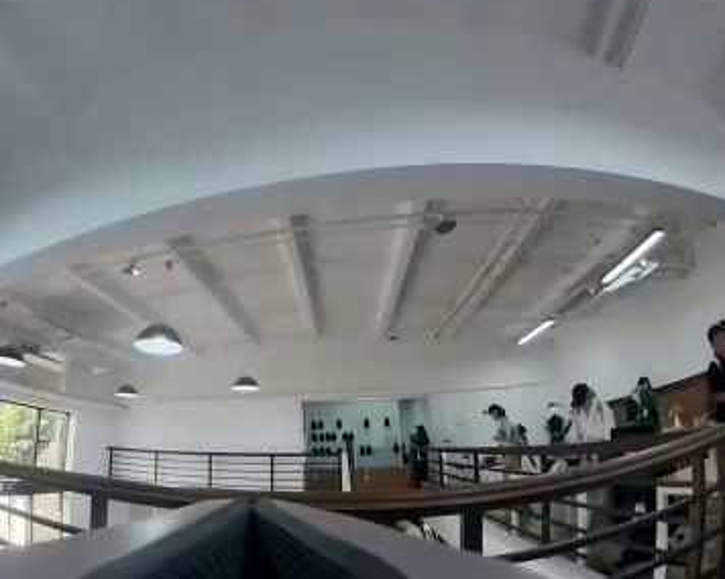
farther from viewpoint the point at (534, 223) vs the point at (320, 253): the point at (320, 253)
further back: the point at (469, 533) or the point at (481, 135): the point at (481, 135)
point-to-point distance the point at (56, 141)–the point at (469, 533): 3.66 m
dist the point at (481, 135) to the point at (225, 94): 1.47 m
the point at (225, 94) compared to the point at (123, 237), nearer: the point at (123, 237)
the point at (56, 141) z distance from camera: 1.75 m
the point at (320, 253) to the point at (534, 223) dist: 2.92 m
